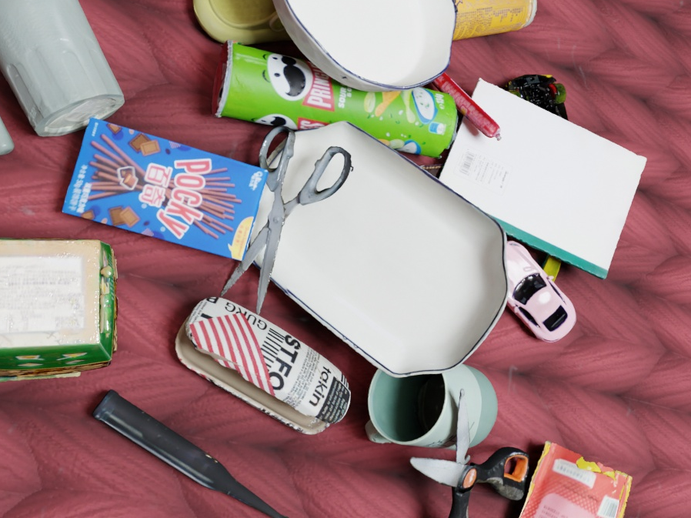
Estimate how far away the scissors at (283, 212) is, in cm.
64.3
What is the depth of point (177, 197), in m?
0.604
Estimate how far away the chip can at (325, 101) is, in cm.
69.2
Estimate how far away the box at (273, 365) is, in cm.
63.4
